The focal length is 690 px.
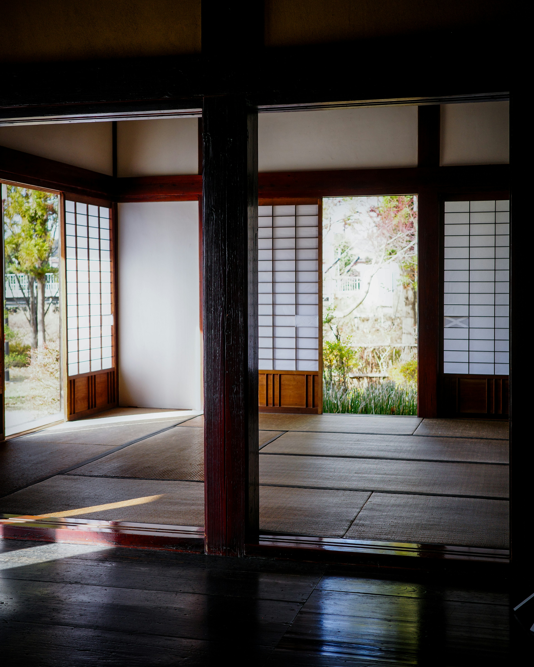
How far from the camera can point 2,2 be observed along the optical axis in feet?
10.2

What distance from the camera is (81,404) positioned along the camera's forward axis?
659cm

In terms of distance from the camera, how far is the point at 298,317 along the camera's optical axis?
687cm

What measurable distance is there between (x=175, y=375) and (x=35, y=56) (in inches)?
168

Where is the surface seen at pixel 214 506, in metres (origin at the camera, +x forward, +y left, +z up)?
(2.98, 0.23, -0.75)

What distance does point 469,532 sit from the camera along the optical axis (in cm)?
323

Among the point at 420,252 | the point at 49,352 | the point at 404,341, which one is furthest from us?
the point at 404,341

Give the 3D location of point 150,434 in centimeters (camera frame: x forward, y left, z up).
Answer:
(573, 97, -84)

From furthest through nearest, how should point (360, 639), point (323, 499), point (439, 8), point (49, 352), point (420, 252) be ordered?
point (49, 352)
point (420, 252)
point (323, 499)
point (439, 8)
point (360, 639)

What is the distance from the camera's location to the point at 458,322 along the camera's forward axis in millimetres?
6527

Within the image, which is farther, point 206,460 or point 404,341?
point 404,341

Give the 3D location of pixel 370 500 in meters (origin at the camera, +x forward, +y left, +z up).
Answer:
(3.79, -0.57, -0.92)

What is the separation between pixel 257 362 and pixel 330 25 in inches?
56.6

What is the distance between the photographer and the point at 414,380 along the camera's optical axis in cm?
938

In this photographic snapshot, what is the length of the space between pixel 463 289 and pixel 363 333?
359 cm

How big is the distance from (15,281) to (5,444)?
8.31 ft

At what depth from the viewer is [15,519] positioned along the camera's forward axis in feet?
11.0

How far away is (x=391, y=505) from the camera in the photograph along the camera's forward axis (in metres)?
3.69

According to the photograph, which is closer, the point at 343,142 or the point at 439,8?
the point at 439,8

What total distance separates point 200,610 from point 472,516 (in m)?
1.66

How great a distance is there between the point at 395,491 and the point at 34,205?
5.22 metres

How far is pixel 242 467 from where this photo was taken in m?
2.94

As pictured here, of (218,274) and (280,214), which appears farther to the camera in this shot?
(280,214)
